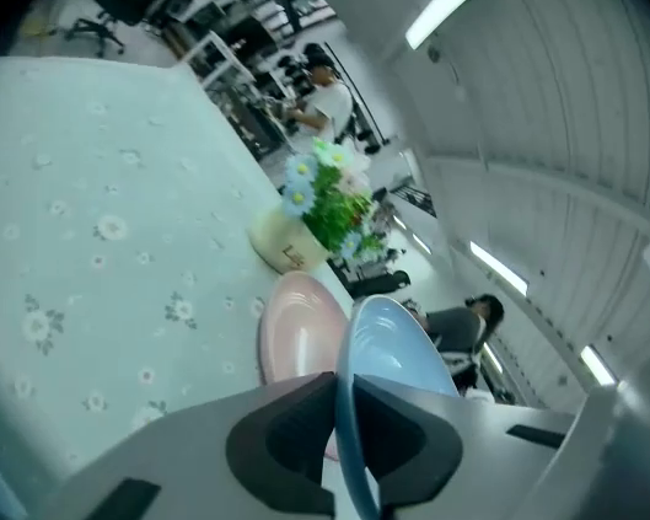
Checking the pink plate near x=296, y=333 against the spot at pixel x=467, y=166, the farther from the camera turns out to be the spot at pixel x=467, y=166.
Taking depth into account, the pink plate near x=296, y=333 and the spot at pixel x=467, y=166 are 3.437 m apart.
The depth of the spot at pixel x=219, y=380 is 0.112 m.
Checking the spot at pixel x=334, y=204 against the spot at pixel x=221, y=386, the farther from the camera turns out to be the spot at pixel x=334, y=204.
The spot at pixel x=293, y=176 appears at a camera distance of 0.188 m.
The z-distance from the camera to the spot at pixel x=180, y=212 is 0.161 m.
